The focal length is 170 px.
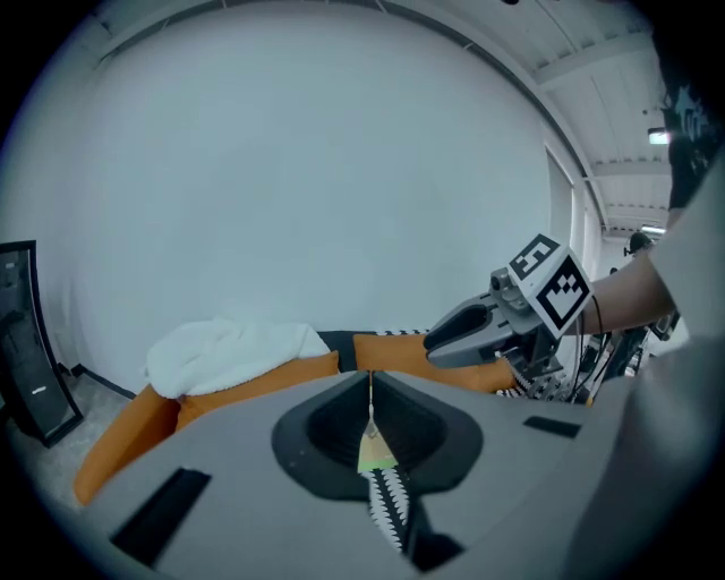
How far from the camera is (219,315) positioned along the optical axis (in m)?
0.517

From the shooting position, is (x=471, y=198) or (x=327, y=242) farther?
(x=471, y=198)

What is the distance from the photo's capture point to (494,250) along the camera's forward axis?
79.9cm

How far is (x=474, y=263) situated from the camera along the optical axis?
773mm

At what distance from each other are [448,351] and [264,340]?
506 mm

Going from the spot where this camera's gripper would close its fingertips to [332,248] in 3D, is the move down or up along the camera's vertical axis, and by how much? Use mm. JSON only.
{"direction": "up", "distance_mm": 195}

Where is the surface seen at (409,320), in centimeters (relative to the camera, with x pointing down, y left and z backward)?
(13.8, -19.5, -72.9)

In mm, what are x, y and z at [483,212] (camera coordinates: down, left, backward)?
(-393, -607, -735)

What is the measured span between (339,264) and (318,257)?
7.6 centimetres

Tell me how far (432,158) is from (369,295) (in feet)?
2.165

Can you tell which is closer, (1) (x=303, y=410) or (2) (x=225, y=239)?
(1) (x=303, y=410)

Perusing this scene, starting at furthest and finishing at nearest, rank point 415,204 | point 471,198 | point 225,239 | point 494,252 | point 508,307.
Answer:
1. point 494,252
2. point 471,198
3. point 415,204
4. point 225,239
5. point 508,307

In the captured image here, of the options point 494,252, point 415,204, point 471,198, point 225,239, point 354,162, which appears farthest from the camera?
point 494,252

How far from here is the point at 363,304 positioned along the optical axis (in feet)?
2.161

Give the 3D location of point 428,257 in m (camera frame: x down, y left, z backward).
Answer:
(-0.132, -0.272, -0.698)

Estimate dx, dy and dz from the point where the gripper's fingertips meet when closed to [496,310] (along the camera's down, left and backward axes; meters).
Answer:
(-0.027, -0.146, -0.060)

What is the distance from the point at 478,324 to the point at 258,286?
62.8 cm

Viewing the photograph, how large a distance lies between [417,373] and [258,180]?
865 mm

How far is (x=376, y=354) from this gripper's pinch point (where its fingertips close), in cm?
48.1

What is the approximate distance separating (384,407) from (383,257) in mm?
592

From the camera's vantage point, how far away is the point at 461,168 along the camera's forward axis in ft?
2.158

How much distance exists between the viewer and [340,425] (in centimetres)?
7.0

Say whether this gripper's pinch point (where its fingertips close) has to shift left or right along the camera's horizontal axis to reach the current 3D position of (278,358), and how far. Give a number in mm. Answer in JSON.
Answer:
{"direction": "left", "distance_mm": 258}

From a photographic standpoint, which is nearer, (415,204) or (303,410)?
(303,410)

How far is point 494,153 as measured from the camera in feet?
2.272

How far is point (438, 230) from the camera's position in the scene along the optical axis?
686 mm

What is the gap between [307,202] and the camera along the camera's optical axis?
53.5cm
